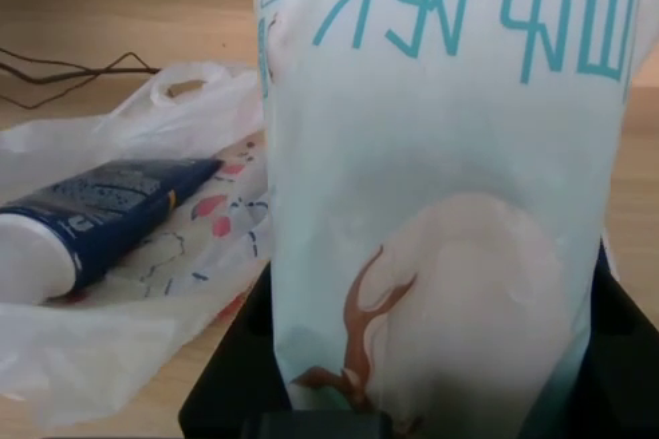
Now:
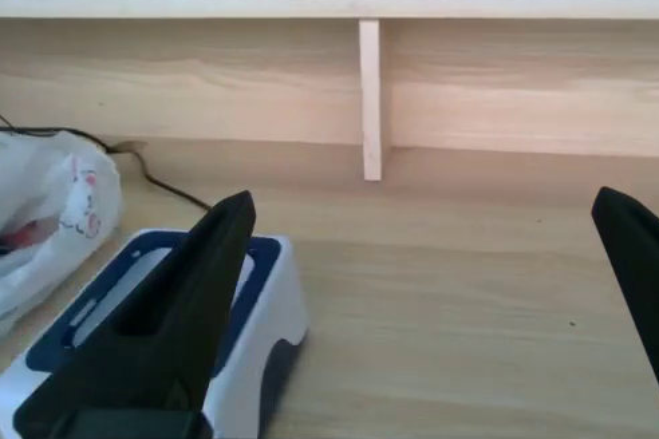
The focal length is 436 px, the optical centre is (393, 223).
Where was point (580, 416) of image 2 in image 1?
out of view
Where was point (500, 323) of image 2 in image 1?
out of view
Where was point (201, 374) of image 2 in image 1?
on the gripper
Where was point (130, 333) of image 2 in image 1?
on the gripper
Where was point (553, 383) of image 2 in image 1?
out of view
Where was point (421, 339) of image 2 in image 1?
[646, 278]
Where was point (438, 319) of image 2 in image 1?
[652, 259]
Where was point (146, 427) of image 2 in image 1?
on the gripper
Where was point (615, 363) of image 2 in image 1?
out of view
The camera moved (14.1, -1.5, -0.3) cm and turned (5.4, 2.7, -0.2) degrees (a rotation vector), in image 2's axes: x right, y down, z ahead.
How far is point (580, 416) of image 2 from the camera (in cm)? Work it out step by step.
Same point in image 1: out of view, so can't triangulate
Estimated depth ≈ 25.0 cm
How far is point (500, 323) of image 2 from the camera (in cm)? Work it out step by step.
Same point in image 1: out of view, so can't triangulate
Estimated depth ≈ 32.2 cm
